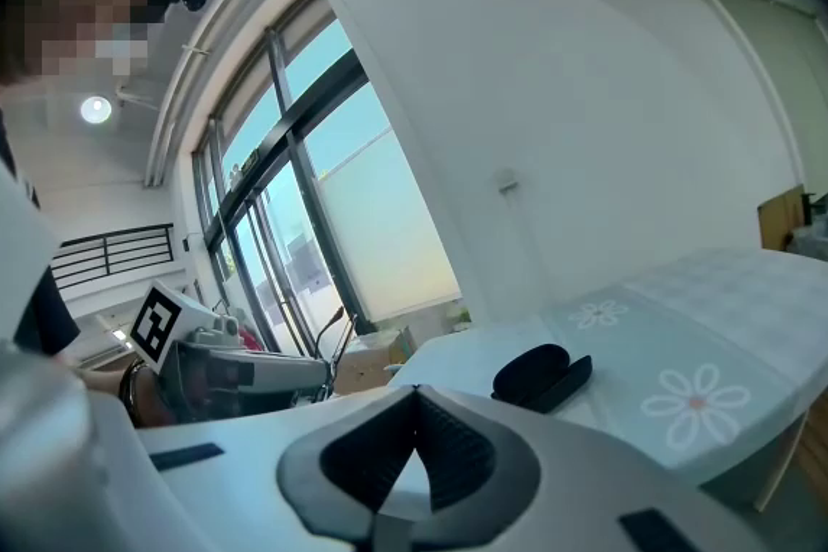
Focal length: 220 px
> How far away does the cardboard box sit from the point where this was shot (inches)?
45.9 in
